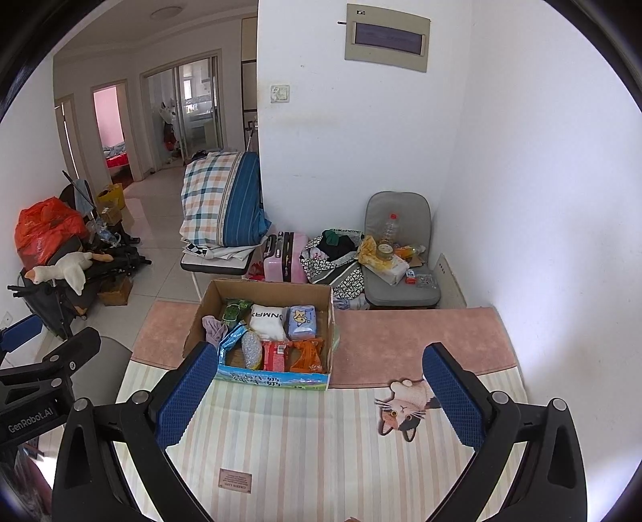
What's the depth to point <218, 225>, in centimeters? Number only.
124.2
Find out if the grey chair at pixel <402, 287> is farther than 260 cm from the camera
Nope
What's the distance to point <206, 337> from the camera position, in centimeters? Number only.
58.0
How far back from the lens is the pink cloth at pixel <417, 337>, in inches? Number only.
26.5
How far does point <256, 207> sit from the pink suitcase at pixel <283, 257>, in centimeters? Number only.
32.6
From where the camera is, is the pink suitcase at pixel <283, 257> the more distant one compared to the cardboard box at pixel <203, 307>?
Yep
